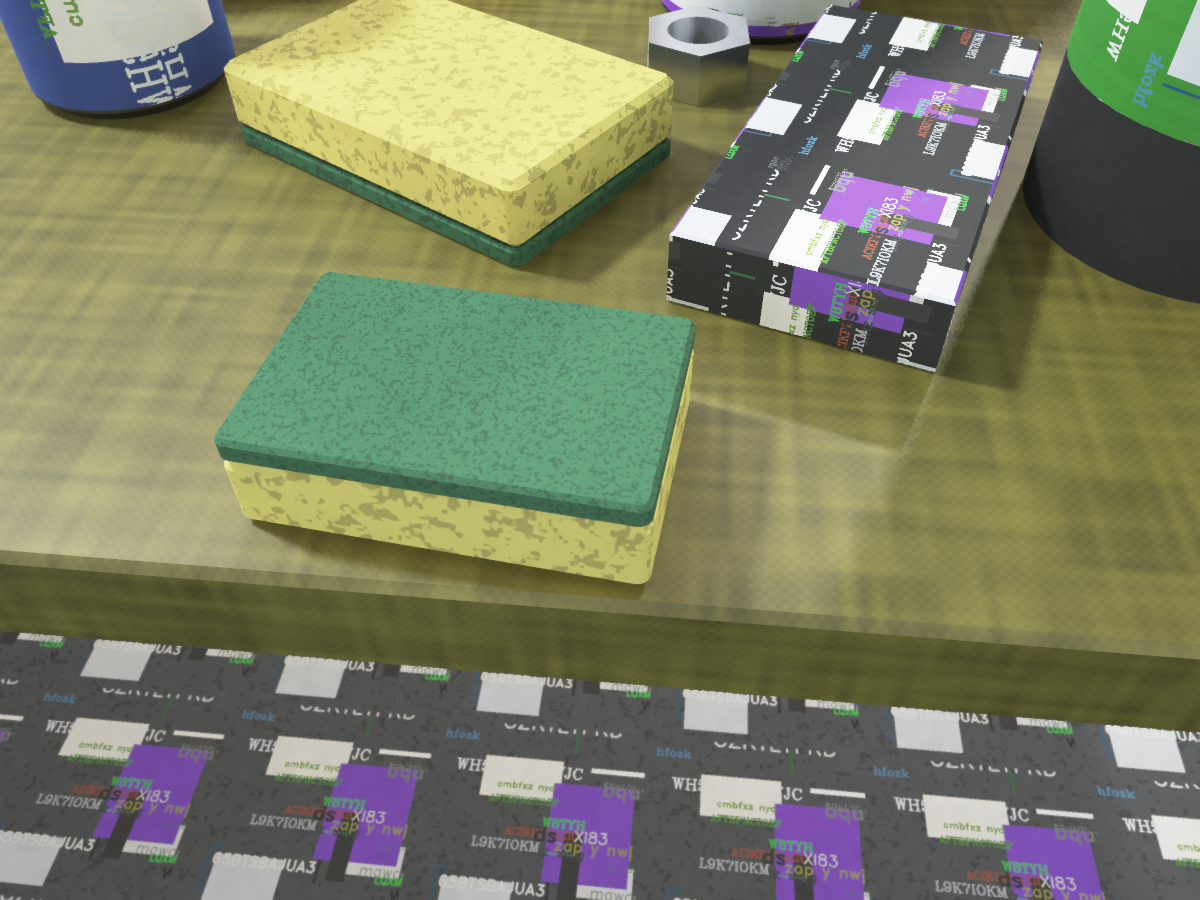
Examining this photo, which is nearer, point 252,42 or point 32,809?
point 252,42

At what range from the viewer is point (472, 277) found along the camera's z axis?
0.267 m

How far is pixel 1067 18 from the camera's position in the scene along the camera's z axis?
372mm

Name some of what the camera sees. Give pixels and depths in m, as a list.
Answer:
- nut (700,63): 0.318 m

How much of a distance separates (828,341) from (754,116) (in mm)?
76

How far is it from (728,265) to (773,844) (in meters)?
0.761

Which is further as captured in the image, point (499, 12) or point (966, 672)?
point (499, 12)

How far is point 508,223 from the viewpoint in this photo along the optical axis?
259mm

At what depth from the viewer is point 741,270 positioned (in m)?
0.243

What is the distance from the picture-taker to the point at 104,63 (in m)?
0.309

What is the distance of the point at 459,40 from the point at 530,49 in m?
0.023

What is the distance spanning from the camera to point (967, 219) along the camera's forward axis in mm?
247

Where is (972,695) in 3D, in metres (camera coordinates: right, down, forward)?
(0.075, 0.050, 0.205)

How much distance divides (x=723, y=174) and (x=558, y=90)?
0.057m

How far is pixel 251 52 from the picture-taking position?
0.987 ft

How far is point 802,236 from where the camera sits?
24.2cm

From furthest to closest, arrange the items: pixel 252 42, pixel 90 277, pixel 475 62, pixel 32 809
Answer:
pixel 32 809 > pixel 252 42 > pixel 475 62 > pixel 90 277

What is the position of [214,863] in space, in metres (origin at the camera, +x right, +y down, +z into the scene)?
(-0.333, 0.358, 0.878)
